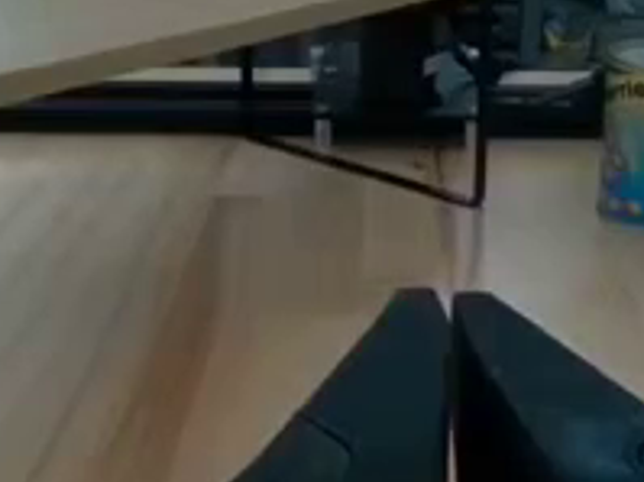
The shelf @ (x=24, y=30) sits 441 mm from the camera.
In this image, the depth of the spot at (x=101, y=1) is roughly 488 mm.
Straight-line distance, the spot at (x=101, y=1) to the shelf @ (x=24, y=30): 57 mm.
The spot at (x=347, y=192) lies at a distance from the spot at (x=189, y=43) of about 247 mm.
